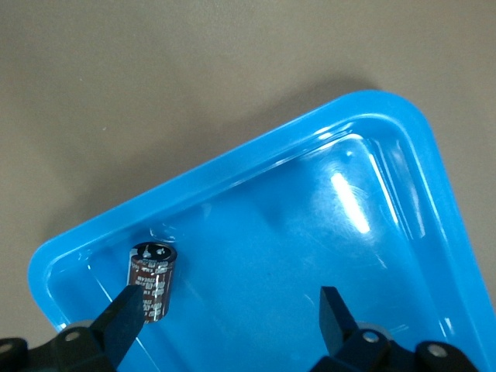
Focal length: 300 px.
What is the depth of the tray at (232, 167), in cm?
17.2
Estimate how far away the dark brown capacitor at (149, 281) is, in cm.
18.9
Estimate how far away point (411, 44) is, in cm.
17.1
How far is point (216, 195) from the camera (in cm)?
19.9
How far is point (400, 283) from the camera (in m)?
0.207
